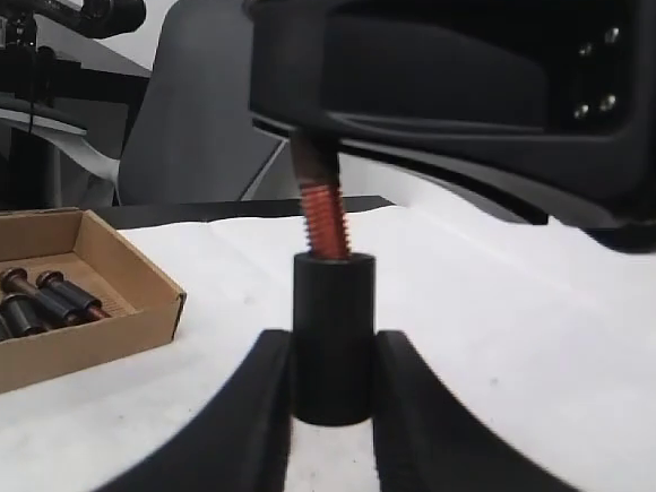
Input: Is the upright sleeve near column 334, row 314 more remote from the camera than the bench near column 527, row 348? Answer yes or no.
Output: no
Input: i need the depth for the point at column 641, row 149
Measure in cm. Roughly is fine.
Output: The point at column 641, row 149 sits about 9 cm away.
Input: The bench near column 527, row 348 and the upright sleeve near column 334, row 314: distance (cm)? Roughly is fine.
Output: Approximately 50 cm.
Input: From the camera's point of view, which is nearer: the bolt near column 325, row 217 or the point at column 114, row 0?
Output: Pretty sure it's the bolt near column 325, row 217.
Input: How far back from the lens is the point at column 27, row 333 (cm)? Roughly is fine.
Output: About 36 cm from the camera.
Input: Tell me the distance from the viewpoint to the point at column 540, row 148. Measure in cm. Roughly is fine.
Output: It's roughly 9 cm from the lens.
